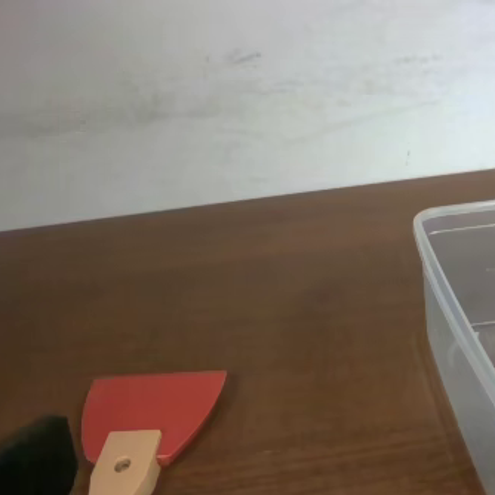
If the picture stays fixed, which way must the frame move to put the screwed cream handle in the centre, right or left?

left

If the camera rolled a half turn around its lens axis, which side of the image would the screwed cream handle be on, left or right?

right

